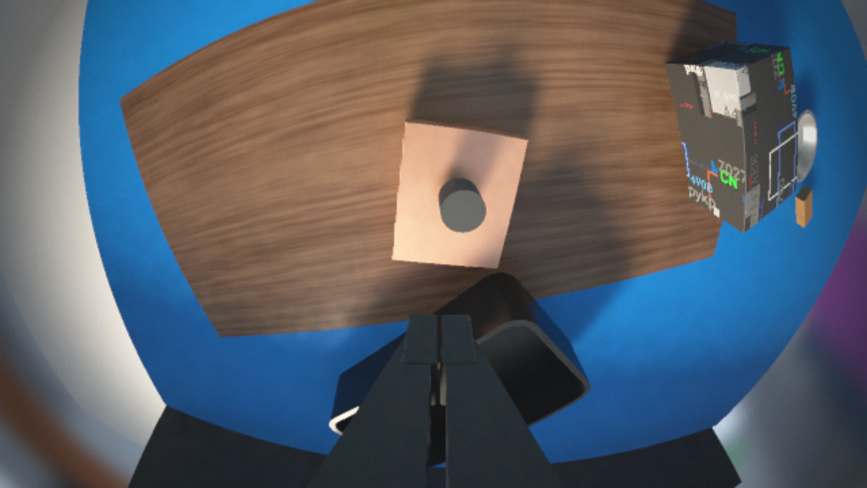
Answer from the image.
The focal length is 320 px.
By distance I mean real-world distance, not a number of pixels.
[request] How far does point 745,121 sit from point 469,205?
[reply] 21.6 cm
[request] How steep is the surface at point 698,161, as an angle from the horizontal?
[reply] 90°
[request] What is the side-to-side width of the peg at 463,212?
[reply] 2.9 cm
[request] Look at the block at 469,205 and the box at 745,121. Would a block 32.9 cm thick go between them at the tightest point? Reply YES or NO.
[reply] NO
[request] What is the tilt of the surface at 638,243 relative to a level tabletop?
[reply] 0°
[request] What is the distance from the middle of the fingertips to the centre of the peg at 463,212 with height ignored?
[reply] 2.2 cm
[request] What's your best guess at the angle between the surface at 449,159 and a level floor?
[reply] 0°
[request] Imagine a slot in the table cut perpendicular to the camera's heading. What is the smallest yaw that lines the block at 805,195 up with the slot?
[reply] 44°
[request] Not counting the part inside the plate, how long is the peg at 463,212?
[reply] 2.6 cm
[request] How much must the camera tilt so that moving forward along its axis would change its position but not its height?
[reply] 61°
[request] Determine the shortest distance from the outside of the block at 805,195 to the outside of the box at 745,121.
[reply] 19.4 cm
